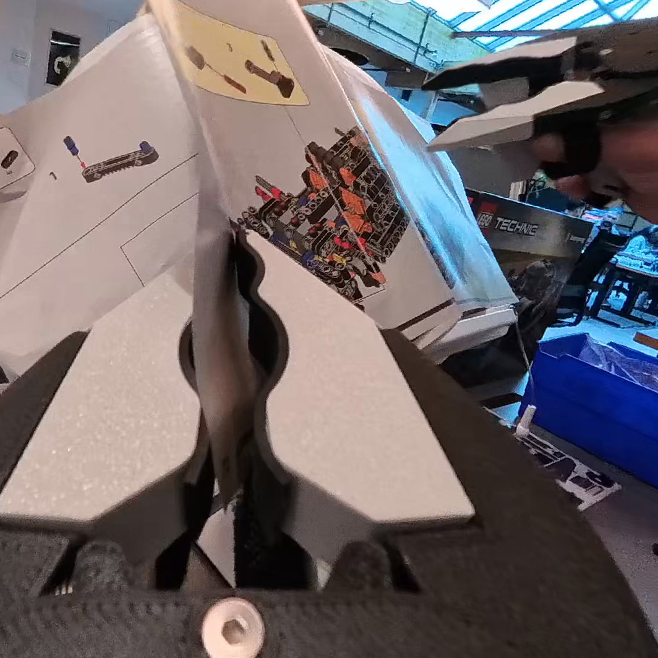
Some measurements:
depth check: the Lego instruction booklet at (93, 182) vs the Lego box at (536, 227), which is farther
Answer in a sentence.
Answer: As for the Lego instruction booklet at (93, 182) and the Lego box at (536, 227), the farther away is the Lego box.
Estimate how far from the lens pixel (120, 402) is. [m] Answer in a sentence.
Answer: The camera sees pixel (120, 402) at a depth of 0.076 meters.
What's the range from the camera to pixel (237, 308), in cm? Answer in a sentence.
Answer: From the lens, pixel (237, 308) is about 12.4 centimeters away.
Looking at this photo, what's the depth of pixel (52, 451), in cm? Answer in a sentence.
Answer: From the viewpoint of this photo, pixel (52, 451) is 6.7 centimeters away.
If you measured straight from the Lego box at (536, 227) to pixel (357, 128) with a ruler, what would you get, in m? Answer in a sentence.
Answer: The Lego box at (536, 227) and pixel (357, 128) sit about 0.503 meters from each other.
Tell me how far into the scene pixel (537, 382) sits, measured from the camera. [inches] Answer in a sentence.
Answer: Along the camera's viewing axis, pixel (537, 382) is 27.4 inches out.
